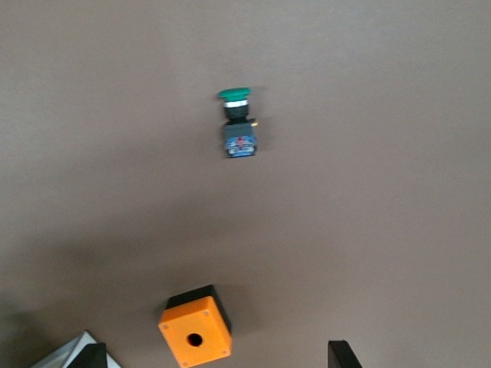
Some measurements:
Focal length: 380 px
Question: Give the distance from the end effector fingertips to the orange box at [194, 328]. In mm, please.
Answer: 342

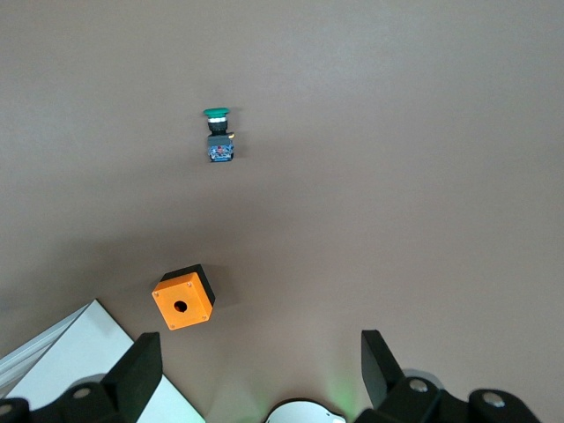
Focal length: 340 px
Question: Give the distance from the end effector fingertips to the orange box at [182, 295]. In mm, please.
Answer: 426

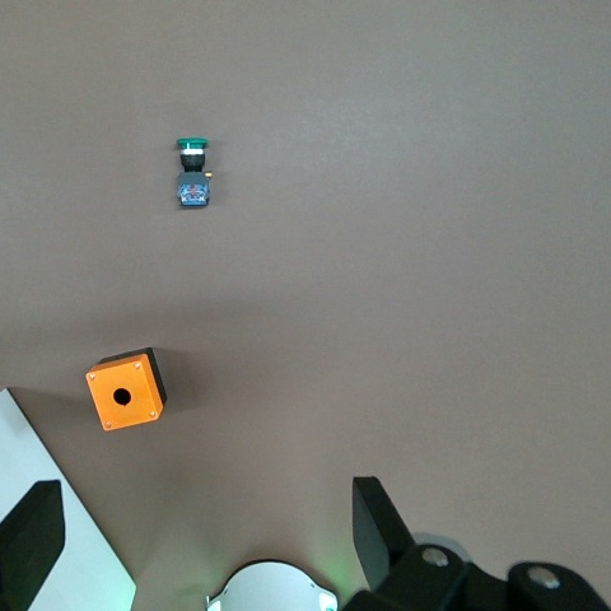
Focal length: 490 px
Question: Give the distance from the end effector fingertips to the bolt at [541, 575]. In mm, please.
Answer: 98

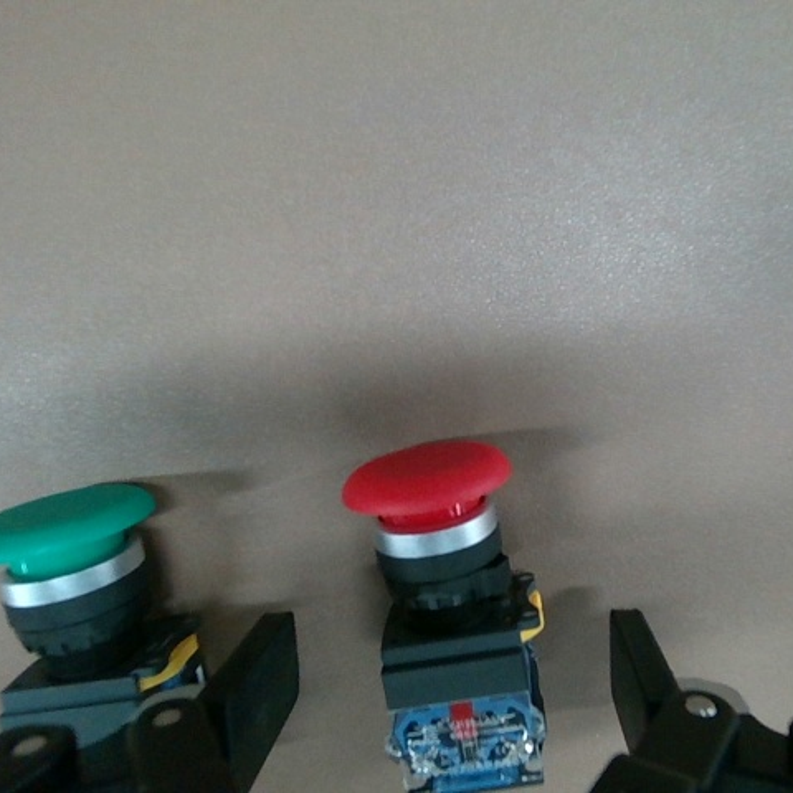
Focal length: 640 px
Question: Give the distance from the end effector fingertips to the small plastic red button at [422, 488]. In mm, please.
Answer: 47

